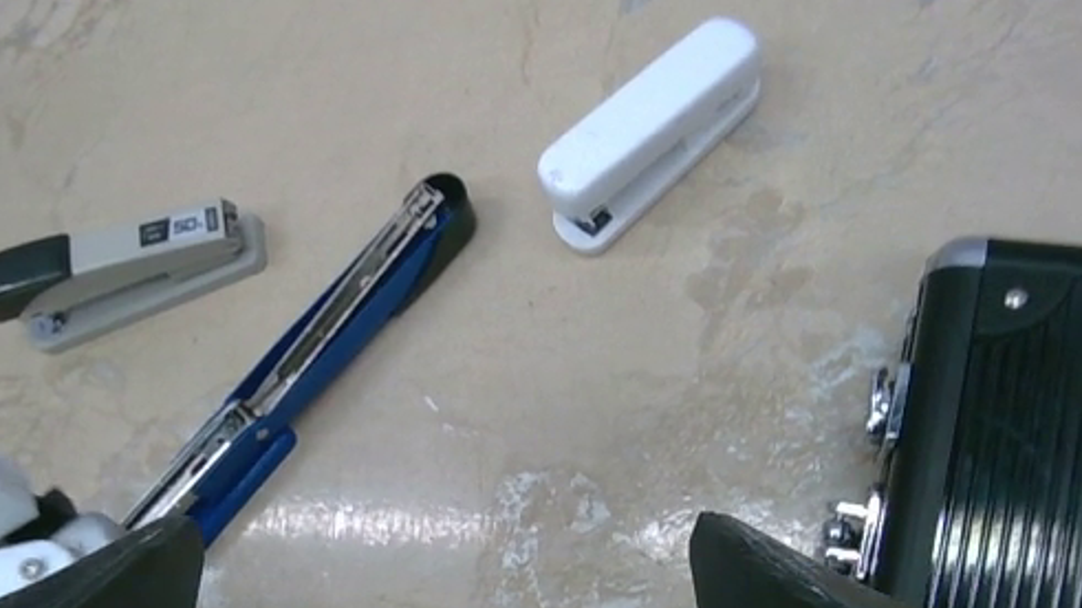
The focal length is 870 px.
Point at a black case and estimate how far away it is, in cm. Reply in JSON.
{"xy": [997, 525], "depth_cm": 24.9}
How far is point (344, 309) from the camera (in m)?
0.388
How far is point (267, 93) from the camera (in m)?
0.474
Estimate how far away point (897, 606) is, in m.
0.099
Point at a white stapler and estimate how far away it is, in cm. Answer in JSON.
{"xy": [611, 168], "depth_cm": 33.7}
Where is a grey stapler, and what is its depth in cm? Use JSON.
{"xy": [82, 285], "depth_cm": 43.5}
